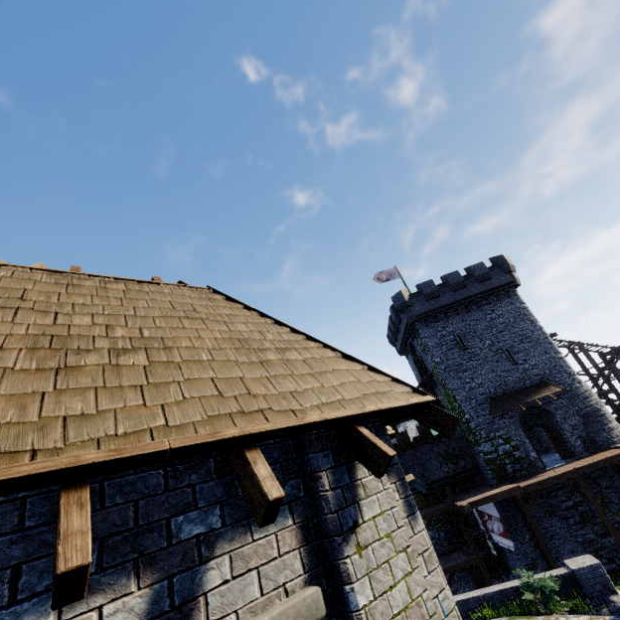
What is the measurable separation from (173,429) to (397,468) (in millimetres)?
2951

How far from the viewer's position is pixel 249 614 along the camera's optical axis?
2.50 meters

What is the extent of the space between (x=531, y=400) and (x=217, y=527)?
28.7m

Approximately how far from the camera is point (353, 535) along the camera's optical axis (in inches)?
122

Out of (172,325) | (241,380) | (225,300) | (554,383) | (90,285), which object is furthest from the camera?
(554,383)

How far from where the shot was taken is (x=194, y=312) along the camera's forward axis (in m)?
4.85

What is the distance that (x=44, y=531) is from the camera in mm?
2149

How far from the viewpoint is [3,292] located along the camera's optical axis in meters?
3.66

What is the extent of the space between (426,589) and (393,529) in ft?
1.96

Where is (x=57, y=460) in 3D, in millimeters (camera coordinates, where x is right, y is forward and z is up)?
(-1563, 1986, -935)

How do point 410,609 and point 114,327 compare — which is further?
point 114,327

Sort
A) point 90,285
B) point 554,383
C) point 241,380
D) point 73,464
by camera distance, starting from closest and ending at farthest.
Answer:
point 73,464
point 241,380
point 90,285
point 554,383

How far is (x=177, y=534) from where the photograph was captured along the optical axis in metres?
2.53

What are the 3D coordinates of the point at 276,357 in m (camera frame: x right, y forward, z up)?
(-0.45, 4.30, -0.65)

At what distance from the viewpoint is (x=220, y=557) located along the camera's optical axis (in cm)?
260

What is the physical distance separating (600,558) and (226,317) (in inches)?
1131

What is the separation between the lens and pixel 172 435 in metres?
2.51

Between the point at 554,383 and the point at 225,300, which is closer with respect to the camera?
the point at 225,300

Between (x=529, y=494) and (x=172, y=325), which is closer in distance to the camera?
(x=172, y=325)

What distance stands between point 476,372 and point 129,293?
92.4 feet

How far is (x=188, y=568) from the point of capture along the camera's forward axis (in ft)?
8.04

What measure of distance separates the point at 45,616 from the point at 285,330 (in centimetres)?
388

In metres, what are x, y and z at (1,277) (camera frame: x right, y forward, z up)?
(-3.89, 4.05, 0.40)
